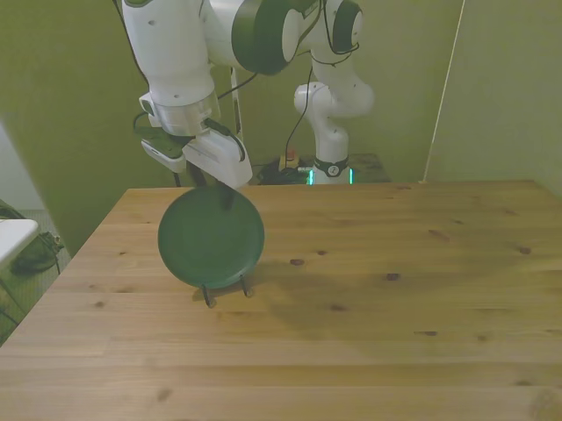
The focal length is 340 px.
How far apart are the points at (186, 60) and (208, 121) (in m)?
0.086
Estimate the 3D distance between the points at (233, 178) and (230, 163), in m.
0.025
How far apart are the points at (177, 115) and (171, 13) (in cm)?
12.0
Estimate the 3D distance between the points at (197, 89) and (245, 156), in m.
0.108
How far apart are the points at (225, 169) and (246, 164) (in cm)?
3.1
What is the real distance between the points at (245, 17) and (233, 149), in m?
0.158
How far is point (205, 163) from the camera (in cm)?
51.6
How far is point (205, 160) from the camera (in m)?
0.512
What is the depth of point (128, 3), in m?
0.363
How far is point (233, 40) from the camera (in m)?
0.422
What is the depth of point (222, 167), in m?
0.485
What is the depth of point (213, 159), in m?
0.491
